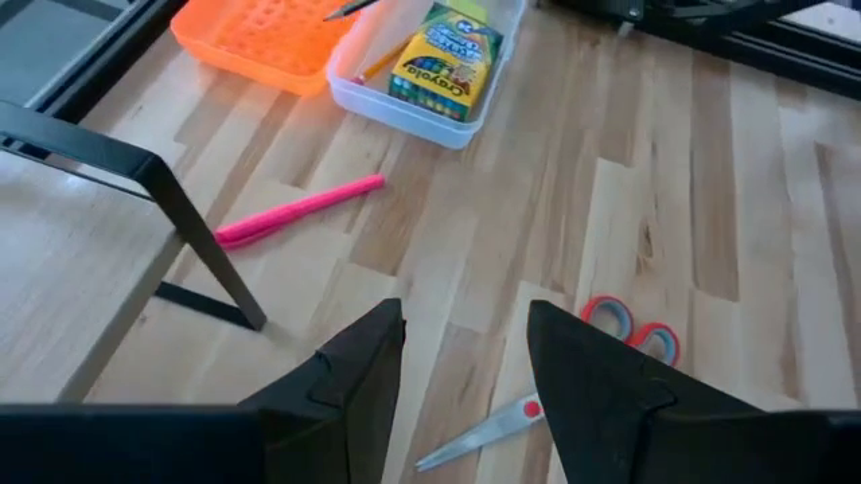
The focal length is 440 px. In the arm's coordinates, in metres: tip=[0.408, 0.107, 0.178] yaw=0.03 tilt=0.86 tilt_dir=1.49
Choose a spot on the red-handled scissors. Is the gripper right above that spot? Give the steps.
Red-handled scissors: at (506, 422)
Going straight down, the gripper lands at: (414, 421)
Offset right in the picture ≈ 0.060 m
Offset up in the picture ≈ -0.001 m
Picture right, in the arm's axes = (cos(yaw), sin(yaw)) = (cos(0.03), sin(0.03)) = (1.000, 0.030)
Picture up, in the arm's axes = (-sin(yaw), cos(yaw)) = (-0.030, 1.000)
Move = offset right × picture right + offset up × picture up = 0.060 × (1.000, 0.030) + (-0.001) × (-0.030, 1.000) = (0.060, 0.001) m
Goal = tip + move = (0.408, 0.107) + (0.060, 0.001) = (0.468, 0.108) m
Distance to move = √(0.060² + 0.001²) = 0.060 m
Lined up (within 0.02 m)? 0.060 ≥ 0.02, so no
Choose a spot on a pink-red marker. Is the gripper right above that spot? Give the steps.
Pink-red marker: at (299, 213)
Going straight down, the gripper lands at: (414, 421)
Offset right in the picture ≈ -0.090 m
Offset up in the picture ≈ 0.145 m
Picture right, in the arm's axes = (cos(yaw), sin(yaw)) = (cos(0.03), sin(0.03)) = (1.000, 0.030)
Picture up, in the arm's axes = (-sin(yaw), cos(yaw)) = (-0.030, 1.000)
Move = offset right × picture right + offset up × picture up = -0.090 × (1.000, 0.030) + 0.145 × (-0.030, 1.000) = (-0.094, 0.142) m
Goal = tip + move = (0.408, 0.107) + (-0.094, 0.142) = (0.314, 0.249) m
Distance to move = √((-0.094)² + 0.142²) = 0.170 m
Lined up (within 0.02 m)? 0.170 ≥ 0.02, so no
